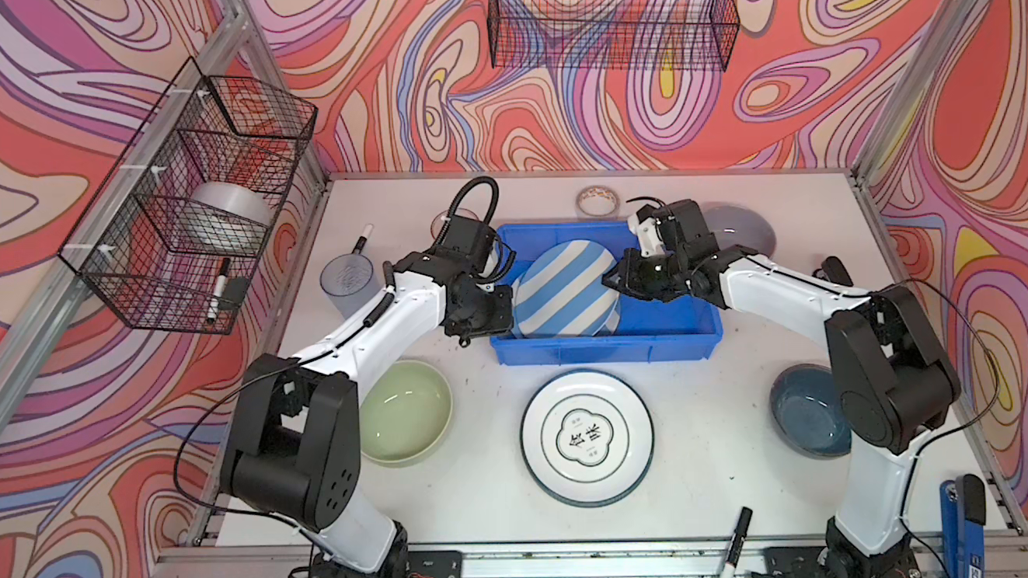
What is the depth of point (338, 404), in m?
0.446
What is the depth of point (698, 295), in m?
0.731
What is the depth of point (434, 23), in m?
1.021
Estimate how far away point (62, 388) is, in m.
0.629
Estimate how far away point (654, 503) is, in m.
0.813
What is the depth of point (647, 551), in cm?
78.2
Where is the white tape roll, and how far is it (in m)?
(232, 216), 0.704 m
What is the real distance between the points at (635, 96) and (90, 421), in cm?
98.3
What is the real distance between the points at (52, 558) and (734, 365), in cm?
90.7
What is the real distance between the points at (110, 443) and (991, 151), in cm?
130.7
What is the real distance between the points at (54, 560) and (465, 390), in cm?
50.4
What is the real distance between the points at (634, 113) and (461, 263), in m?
0.644
